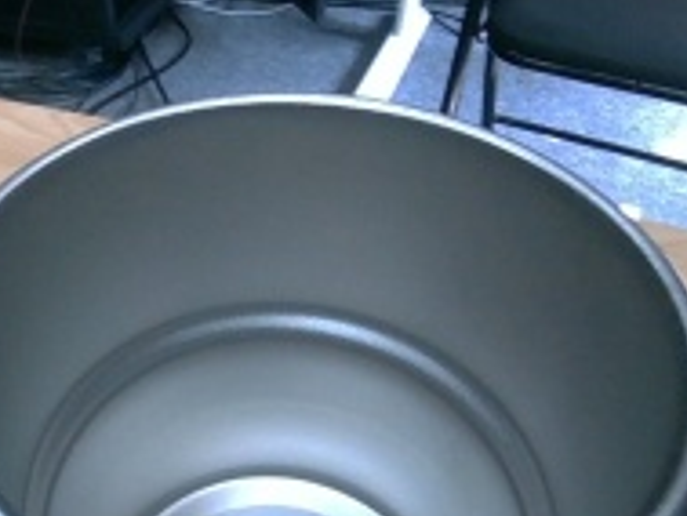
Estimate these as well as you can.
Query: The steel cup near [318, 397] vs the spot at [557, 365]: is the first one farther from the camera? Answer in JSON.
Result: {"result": true}
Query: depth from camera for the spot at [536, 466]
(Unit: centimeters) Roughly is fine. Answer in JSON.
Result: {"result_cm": 10}
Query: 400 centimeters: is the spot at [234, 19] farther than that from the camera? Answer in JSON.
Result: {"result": false}
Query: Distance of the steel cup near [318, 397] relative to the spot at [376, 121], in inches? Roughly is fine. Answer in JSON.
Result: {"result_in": 2}
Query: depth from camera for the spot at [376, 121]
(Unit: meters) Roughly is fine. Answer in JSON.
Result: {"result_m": 0.10}
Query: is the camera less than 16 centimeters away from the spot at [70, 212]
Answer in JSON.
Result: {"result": true}
